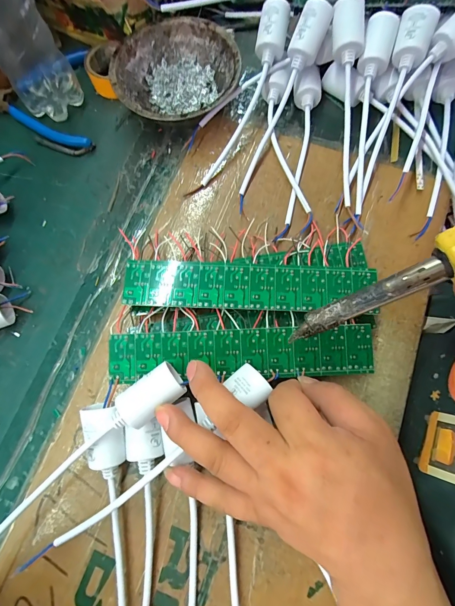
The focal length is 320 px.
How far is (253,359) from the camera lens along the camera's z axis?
0.248m

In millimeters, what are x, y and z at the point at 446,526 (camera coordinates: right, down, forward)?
(136, 139, 199)

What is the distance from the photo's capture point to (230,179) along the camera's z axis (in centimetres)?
31.9

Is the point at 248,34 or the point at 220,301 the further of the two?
the point at 248,34

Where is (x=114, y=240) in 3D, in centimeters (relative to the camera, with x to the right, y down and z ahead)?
(-10.9, -6.1, 30.8)

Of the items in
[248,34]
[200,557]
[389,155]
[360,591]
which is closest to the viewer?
[360,591]

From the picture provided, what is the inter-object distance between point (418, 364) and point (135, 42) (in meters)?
0.413

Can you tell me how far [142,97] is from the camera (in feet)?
1.137

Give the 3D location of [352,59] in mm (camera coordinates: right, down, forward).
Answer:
(116, -226, 295)

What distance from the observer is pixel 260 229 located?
0.991ft

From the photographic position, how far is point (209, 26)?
325 millimetres

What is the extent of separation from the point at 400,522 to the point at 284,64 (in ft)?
1.262

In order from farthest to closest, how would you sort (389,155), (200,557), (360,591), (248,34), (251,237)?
(248,34), (389,155), (251,237), (200,557), (360,591)

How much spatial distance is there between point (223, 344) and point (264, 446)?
3.45 inches

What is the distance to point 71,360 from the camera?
27.9cm

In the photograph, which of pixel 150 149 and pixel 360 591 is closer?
pixel 360 591

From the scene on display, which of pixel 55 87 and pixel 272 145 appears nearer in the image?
pixel 272 145

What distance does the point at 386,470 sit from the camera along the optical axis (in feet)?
0.569

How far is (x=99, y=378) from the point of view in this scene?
270 mm

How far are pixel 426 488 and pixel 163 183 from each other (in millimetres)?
333

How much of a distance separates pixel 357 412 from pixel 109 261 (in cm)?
24.4

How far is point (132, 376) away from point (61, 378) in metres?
0.076

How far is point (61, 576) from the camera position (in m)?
0.233
